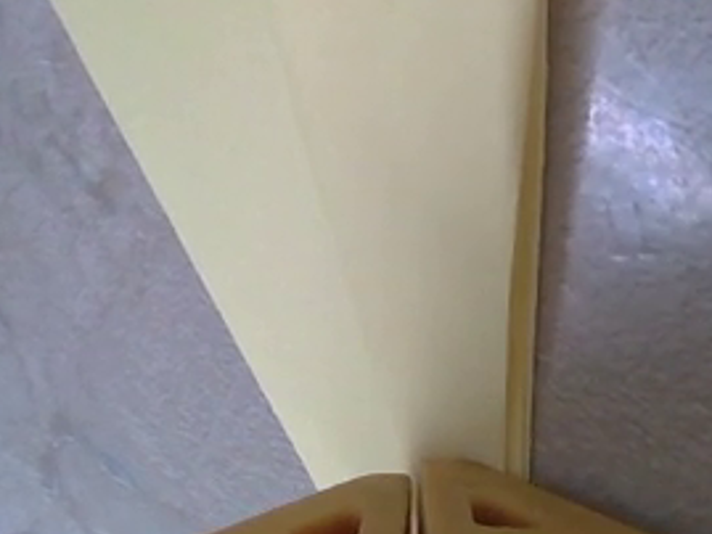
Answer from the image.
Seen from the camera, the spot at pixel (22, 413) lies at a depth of 161 mm.
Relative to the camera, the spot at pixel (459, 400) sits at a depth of 90 mm.
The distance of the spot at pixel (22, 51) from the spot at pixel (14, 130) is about 12 mm.
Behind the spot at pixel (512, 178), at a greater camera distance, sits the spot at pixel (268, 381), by 33 mm.
